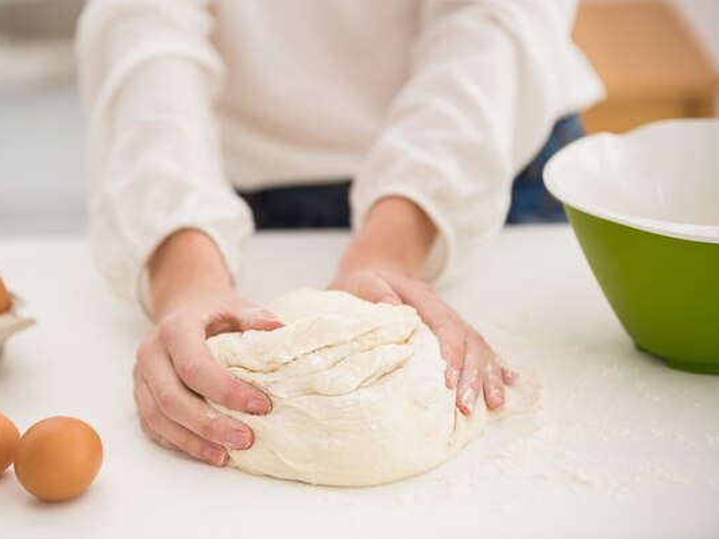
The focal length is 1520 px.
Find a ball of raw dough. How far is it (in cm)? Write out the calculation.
Location: (348, 392)
Opposite edges: (216, 360), (526, 406)
Size in pixels = sqrt((526 - 216)**2 + (406 - 360)**2) = 313 px
Real size ~ 18.0 cm
Depth = focal length * real size / size in pixels = 1520 * 18.0 / 313 = 87.4 cm
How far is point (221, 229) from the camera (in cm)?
107.2
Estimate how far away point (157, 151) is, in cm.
108.4
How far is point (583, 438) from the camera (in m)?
0.88
